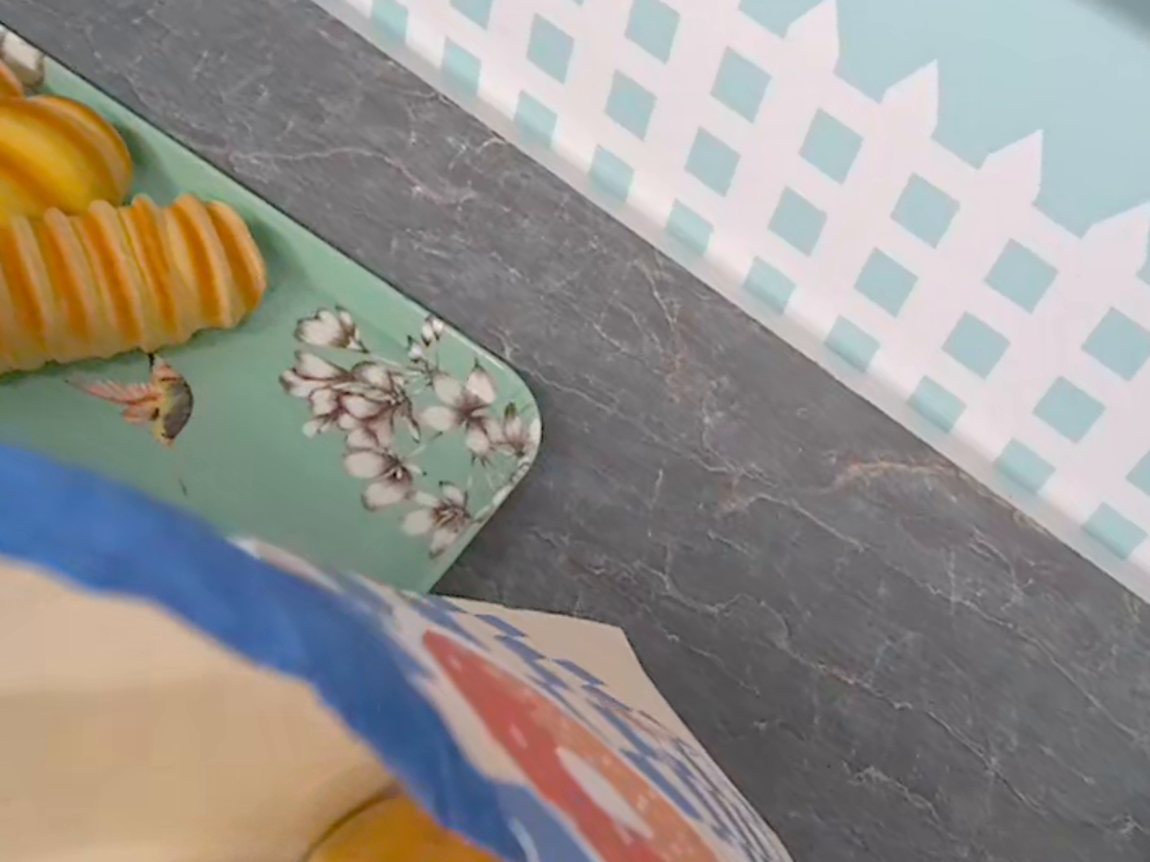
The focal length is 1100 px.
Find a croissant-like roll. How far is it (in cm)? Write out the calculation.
Position in the image: (56, 283)
Edge pixels: (59, 211), (82, 359)
Size in the image = sqrt((82 - 59)**2 + (359 - 211)**2) = 150 px
True size ~ 6.0 cm
Depth = focal length * true size / size in the image = 1100 * 6.0 / 150 = 44.0 cm
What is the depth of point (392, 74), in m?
0.657
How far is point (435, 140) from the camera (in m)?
0.635
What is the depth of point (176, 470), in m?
0.464
